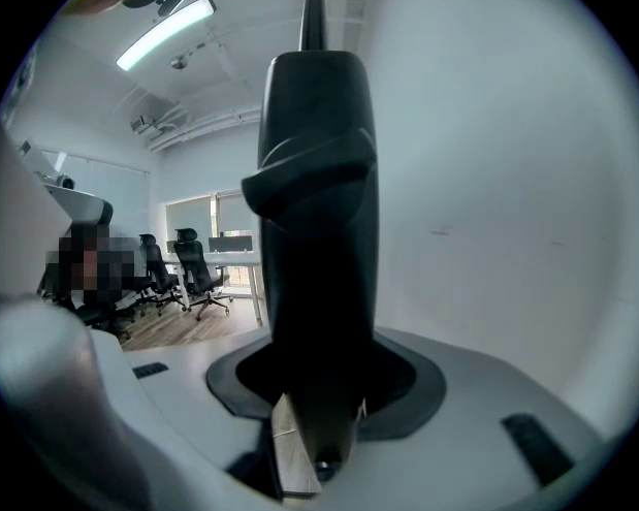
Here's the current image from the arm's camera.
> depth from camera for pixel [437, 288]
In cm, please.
Looks like 52.1 cm.
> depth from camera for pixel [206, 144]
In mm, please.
Looks like 1971 mm.
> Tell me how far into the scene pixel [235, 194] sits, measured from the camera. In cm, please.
228.1 cm, roughly.
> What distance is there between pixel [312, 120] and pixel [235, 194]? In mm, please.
Roughly 2771 mm in a straight line.
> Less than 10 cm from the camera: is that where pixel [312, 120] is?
Yes.
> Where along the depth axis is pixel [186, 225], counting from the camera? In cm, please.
Somewhere near 240.8 cm.
